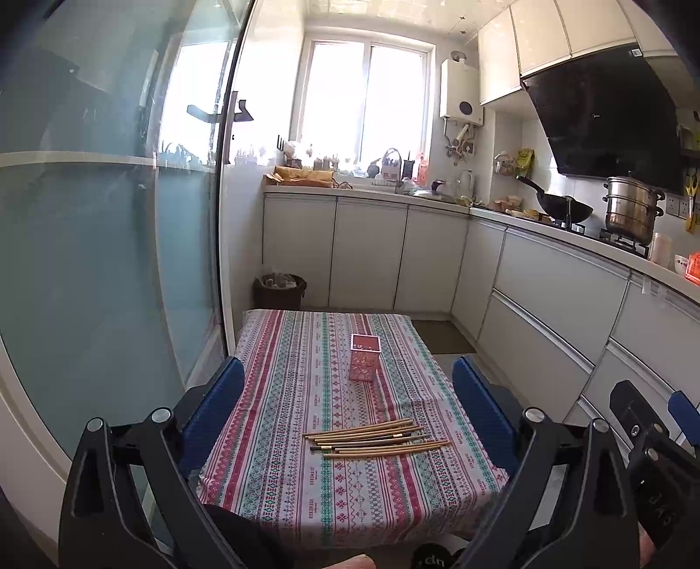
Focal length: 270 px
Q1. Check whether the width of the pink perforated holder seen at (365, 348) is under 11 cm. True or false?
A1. true

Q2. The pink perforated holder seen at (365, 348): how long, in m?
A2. 0.121 m

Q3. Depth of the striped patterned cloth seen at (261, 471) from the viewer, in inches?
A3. 14.9 in

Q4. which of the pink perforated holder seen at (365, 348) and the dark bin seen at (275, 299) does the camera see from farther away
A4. the dark bin

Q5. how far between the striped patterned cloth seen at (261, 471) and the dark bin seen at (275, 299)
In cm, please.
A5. 97.1 cm

